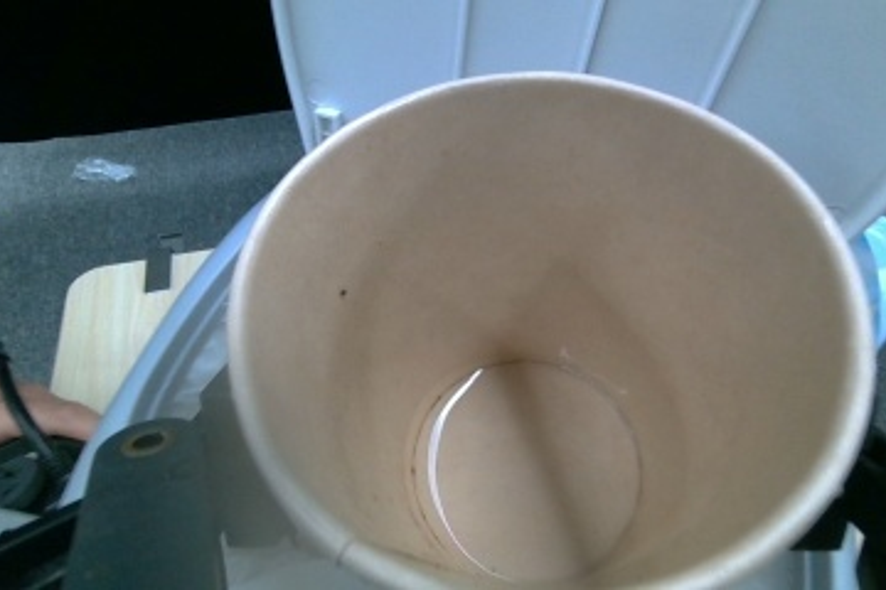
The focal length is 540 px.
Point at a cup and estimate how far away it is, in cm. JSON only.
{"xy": [542, 333], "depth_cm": 16.1}
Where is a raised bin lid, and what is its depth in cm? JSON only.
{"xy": [680, 74], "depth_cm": 13.1}
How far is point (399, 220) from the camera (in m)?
0.106
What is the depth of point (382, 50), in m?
0.148
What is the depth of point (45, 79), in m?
1.162
